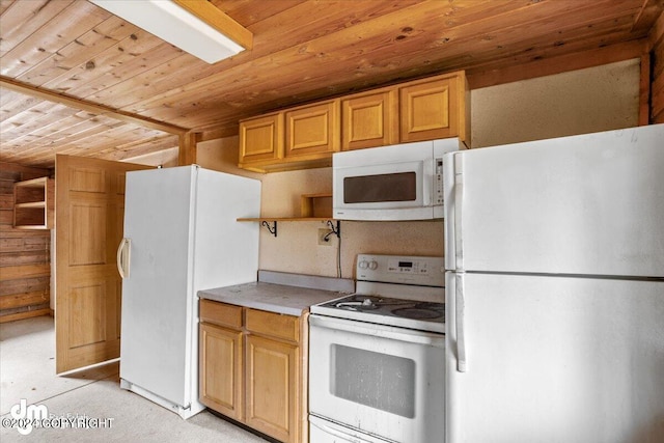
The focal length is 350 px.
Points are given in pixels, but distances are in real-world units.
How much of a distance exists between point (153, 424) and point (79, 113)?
2531 millimetres

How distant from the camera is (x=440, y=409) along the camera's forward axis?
161 centimetres

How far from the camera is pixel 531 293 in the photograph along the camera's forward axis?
4.34 ft

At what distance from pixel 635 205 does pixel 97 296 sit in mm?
4013

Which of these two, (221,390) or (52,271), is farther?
(52,271)

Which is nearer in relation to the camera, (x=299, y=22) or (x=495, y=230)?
(x=495, y=230)

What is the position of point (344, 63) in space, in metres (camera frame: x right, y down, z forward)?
(0.08, -0.93, 2.07)

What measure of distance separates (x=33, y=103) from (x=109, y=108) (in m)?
0.51

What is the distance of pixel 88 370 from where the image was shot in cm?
325

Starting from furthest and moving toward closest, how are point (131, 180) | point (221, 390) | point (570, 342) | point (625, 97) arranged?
point (131, 180), point (221, 390), point (625, 97), point (570, 342)

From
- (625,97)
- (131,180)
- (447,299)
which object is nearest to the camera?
(447,299)

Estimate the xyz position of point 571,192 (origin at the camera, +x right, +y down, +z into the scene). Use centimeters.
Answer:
(86, -10, 127)

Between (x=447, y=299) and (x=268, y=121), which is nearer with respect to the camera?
(x=447, y=299)

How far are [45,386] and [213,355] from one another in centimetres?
172

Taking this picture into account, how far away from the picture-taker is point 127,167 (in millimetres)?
3531

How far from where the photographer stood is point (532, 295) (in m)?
1.32

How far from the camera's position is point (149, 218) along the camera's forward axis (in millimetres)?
2645

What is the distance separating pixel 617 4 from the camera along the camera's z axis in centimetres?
150

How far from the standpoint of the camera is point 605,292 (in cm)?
121

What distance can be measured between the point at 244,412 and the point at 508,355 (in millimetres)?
1669

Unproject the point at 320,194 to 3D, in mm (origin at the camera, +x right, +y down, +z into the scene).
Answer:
(-86, -194, 2529)

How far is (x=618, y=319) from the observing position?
3.91 ft

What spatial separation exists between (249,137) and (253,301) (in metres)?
1.23
